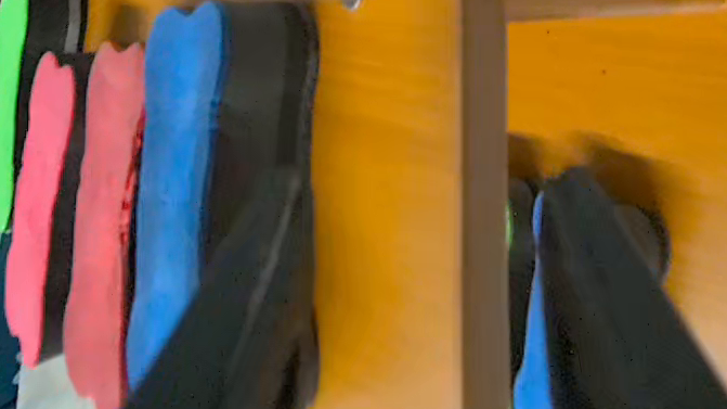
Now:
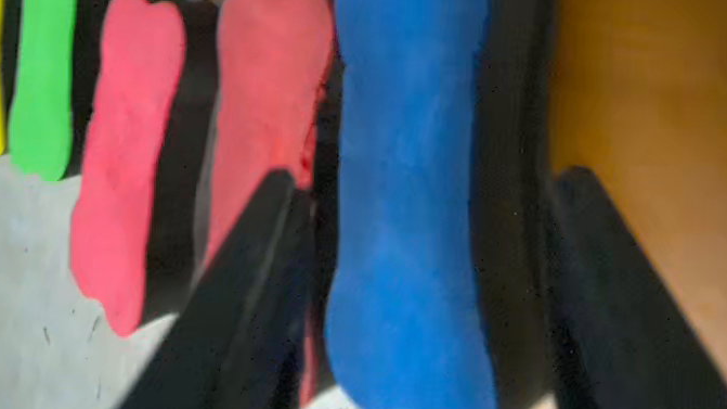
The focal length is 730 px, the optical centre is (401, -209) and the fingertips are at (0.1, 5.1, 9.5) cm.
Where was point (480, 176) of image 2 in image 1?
[219, 211]
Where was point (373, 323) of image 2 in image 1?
[151, 345]
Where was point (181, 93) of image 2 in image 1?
[69, 147]
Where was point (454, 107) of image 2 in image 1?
[200, 150]
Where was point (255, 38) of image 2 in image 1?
[105, 94]
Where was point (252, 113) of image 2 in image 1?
[101, 161]
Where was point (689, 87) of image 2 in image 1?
[396, 124]
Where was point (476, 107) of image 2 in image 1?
[211, 149]
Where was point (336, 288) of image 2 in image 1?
[133, 317]
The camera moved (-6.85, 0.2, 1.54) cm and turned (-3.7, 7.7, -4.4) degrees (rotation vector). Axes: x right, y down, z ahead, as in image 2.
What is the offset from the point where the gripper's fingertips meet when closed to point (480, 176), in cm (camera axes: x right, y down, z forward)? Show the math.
Match in image 1: (219, 211)
Lens distortion: small
Corrected for the turn = (219, 211) rotated by (3.7, -7.7, 4.4) degrees = (88, 149)
Disparity in x = 88 - 480 = -392 px
Pixels from centre = 88 - 401 = -313 px
Depth = (focal length * move right - pixels from centre * move ahead) / disparity = (730 * (-6.85) - (-313) * 1.54) / (-392) = (-5000.5 - (-482.02)) / (-392) = -4518.48 / (-392) = 11.5 cm
Right of the camera ~ 1.2 cm
Down from the camera ~ 5.7 cm
From the fingertips = (right, down, depth) - fingertips = (1.2, 5.7, 11.5) - (0.1, 5.1, 9.5) = (1.1, 0.6, 2.0) cm
Between the fingers? no
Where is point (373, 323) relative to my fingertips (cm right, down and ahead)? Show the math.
Match in image 1: (151, 345)
Lens distortion: small
Corrected for the turn = (151, 345) rotated by (3.7, -7.7, 4.4) degrees = (8, 280)
Disparity in x = 8 - 373 = -365 px
Pixels from centre = 8 - 401 = -393 px
Depth = (focal length * move right - pixels from centre * move ahead) / disparity = (730 * (-6.85) - (-393) * 1.54) / (-365) = (-5000.5 - (-605.22)) / (-365) = -4395.28 / (-365) = 12.0 cm
Right of the camera ~ -0.5 cm
Down from the camera ~ 8.2 cm
From the fingertips = (right, down, depth) - fingertips = (-0.5, 8.2, 12.0) - (0.1, 5.1, 9.5) = (-0.6, 3.1, 2.5) cm
Between the fingers? no
